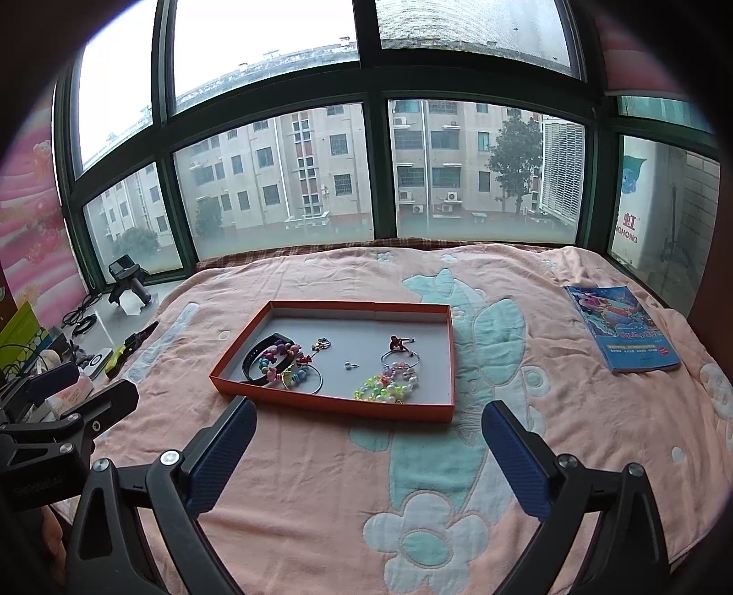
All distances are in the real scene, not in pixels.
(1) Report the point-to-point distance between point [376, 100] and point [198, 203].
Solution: 57.1 cm
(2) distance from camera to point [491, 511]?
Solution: 18.4 cm
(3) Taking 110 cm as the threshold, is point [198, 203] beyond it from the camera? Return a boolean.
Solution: false
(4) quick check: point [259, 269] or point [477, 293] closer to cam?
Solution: point [477, 293]
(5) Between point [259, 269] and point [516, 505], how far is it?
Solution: 68.9 cm
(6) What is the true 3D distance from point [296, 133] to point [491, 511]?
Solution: 78.5 cm
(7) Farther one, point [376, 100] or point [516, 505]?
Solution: point [376, 100]
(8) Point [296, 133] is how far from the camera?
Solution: 57.2 cm
